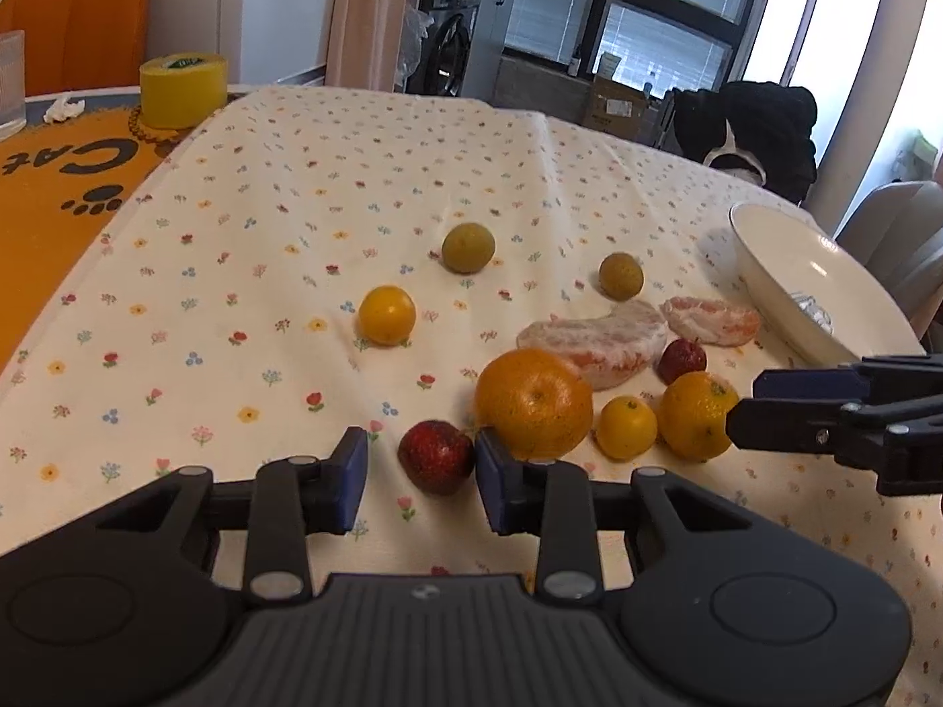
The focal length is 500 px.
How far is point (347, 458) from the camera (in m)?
0.12
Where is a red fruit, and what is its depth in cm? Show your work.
Position in the image: (434, 452)
Endpoints: (405, 433), (465, 479)
Size in the image = √((465 − 405)² + (479 − 433)²) = 76 px
Real size ≈ 2.5 cm
Distance from the camera = focal length × real size ÷ size in the image = 500 × 2.5 ÷ 76 = 16.4 cm
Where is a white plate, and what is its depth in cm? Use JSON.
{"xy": [789, 261], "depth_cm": 34.2}
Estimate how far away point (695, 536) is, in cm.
6.4
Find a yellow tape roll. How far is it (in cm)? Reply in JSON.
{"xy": [184, 88], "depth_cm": 34.1}
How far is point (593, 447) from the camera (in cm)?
18.7
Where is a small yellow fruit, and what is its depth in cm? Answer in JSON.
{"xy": [624, 428], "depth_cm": 17.9}
